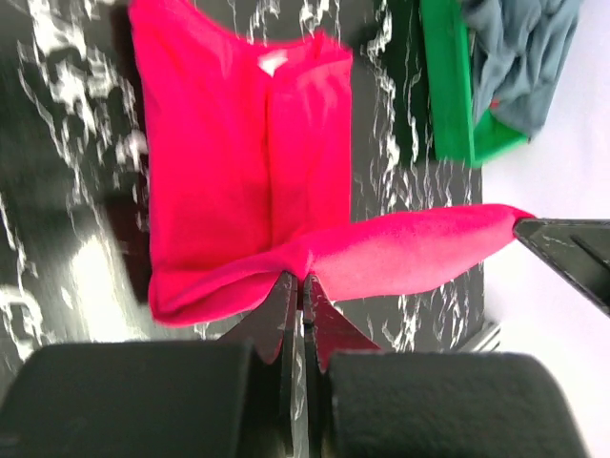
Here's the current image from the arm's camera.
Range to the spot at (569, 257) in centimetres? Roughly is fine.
25 cm.
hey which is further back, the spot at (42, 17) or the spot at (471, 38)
The spot at (471, 38).
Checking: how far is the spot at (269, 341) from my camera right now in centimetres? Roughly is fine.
8 cm.
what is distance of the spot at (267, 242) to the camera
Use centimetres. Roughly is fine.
33 cm.
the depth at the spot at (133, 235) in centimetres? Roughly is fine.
28 cm.
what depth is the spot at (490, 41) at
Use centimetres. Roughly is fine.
45 cm.
